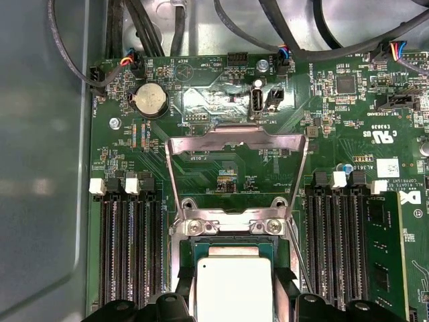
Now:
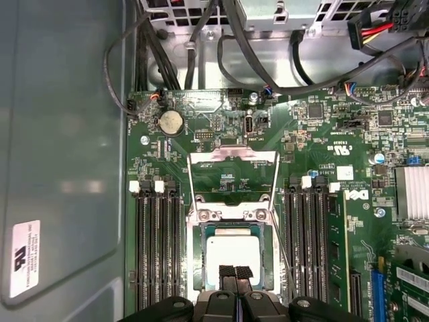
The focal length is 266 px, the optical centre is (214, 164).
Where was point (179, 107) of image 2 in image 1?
[162, 80]
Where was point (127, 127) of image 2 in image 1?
[92, 107]
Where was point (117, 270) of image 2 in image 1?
[75, 301]
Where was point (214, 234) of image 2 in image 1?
[207, 254]
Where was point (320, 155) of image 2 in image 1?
[353, 143]
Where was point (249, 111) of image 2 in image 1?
[258, 83]
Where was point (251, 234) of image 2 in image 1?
[259, 255]
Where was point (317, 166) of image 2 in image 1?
[349, 158]
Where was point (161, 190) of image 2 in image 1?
[135, 191]
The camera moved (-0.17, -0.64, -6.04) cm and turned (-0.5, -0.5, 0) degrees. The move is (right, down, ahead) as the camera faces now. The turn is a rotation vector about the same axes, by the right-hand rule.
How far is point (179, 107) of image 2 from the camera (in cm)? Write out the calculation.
In image 1: (162, 80)
Lens distortion: small
With the camera's turn undone = (162, 80) rotated by (0.5, 0.5, 0) degrees = (164, 78)
Shift in y = 78 − 107 = -29 px
Pixels from centre = 78 − 164 = -86 px
Depth = (focal length × move down − pixels from centre × move ahead) / shift = (266 × (-0.64) − (-86) × (-6.04)) / (-29) = (-170.24 − 519.44) / (-29) = -689.68 / (-29) = 23.8 cm
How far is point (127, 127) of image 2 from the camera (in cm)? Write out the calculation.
In image 1: (92, 107)
Lens distortion: small
With the camera's turn undone = (92, 107) rotated by (0.5, 0.5, 0) degrees = (95, 105)
Shift in x = 95 − 127 = -32 px
Pixels from centre = 95 − 214 = -119 px
Depth = (focal length × move right − pixels from centre × move ahead) / shift = (266 × (-0.17) − (-119) × (-6.04)) / (-32) = (-45.22 − 718.76) / (-32) = -763.98 / (-32) = 23.9 cm
